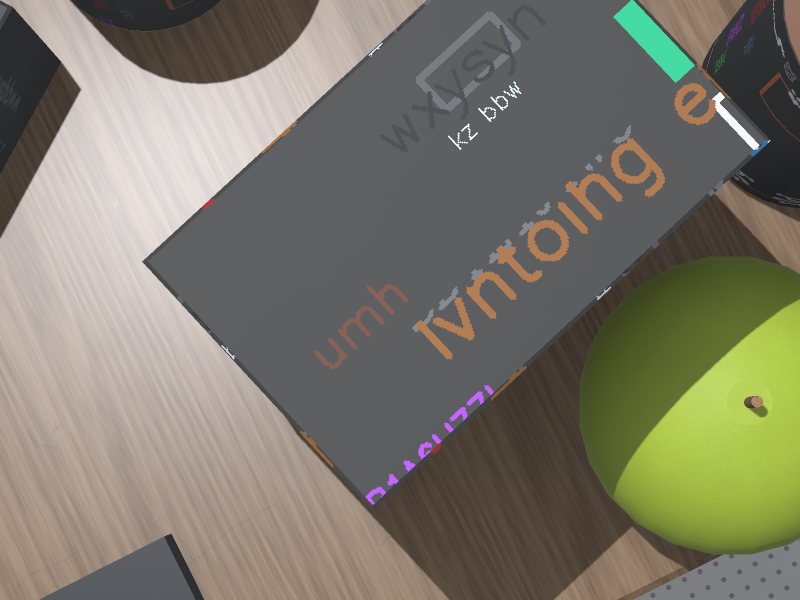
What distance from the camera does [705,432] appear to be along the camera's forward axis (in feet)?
1.58

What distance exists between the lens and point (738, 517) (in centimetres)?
49.0

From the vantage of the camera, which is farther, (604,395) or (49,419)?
(49,419)

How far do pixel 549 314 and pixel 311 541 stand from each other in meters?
0.17

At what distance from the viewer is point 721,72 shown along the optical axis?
0.50 metres

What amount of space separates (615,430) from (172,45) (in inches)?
5.98

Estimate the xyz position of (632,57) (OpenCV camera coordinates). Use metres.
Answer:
(0.042, -0.043, 0.394)

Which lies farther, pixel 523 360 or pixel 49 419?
pixel 49 419

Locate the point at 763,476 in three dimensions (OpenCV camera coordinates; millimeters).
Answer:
(80, 39, 484)

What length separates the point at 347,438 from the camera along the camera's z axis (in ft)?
1.28

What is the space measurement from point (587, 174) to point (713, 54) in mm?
142

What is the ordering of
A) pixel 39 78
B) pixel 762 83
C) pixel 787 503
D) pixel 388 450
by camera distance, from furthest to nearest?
pixel 39 78 → pixel 787 503 → pixel 762 83 → pixel 388 450

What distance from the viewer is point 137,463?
1.789ft

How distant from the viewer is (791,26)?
0.42 metres

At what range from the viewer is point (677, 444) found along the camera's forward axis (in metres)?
0.48

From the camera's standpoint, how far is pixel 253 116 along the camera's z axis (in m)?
0.55

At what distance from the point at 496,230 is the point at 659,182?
1.19 inches

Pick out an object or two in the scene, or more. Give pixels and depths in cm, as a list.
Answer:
- box (451, 218): 39.2 cm
